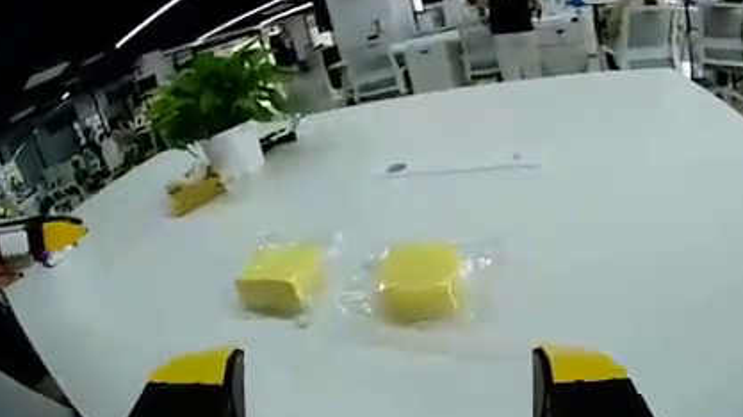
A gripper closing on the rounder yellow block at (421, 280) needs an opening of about 0.08 meters.
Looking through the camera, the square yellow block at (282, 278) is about 0.38 meters away.
